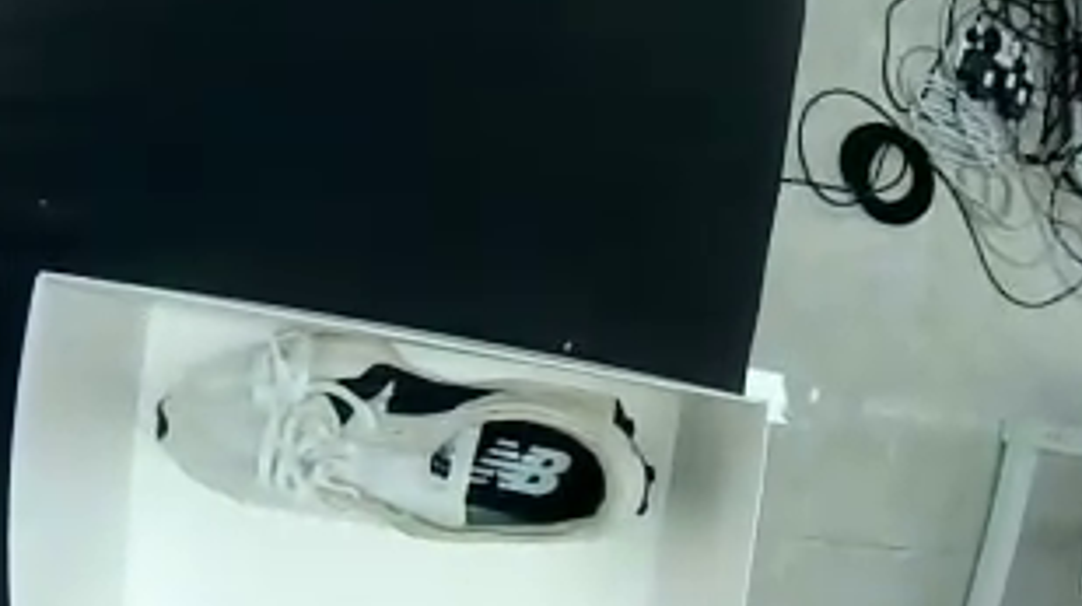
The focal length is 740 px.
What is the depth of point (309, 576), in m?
0.462
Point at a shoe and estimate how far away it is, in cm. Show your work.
Location: (316, 422)
Endpoints: (390, 523), (419, 372)
Size in the image = √((419 - 390)² + (523 - 372)²) = 154 px
Actual size ≈ 8.4 cm
Depth = focal length · actual size / size in the image = 740 · 8.4 / 154 = 40.4 cm
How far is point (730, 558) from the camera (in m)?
0.361
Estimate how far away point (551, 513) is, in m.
0.425
